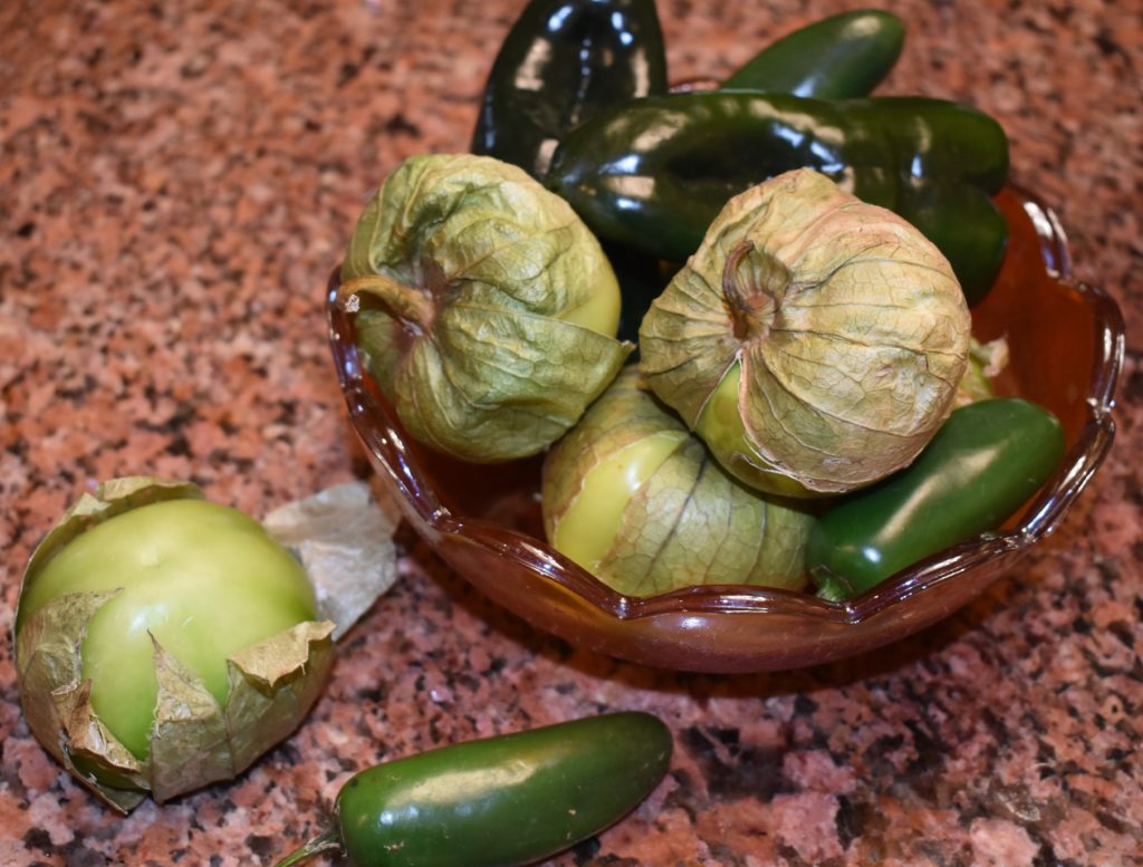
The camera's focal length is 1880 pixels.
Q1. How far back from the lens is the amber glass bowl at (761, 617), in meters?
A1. 0.359 m

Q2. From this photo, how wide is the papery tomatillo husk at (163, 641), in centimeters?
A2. 6.3 cm

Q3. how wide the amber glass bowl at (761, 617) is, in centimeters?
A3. 13.5 cm

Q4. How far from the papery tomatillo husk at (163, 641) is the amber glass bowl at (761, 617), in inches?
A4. 4.6 in

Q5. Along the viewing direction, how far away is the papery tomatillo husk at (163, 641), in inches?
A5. 14.5 in

